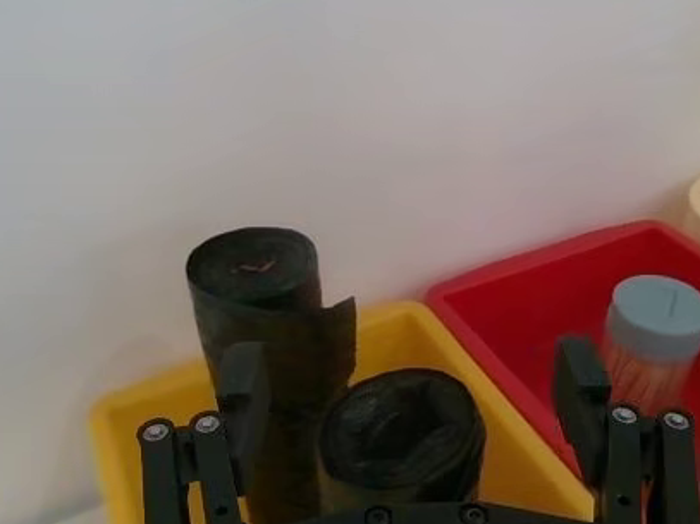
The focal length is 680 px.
Question: I'd like the distance from the camera to the surface at (599, 274). (Unit: mm) A rough figure will do.
Answer: 437 millimetres

Question: Check whether the distance from the camera to the surface at (83, 160) is below 200 millimetres. Reply YES or NO.
Answer: NO

Question: Tell me the distance from the viewpoint to the surface at (312, 117). (Unit: mm) A rough figure will do.
Answer: 323 millimetres

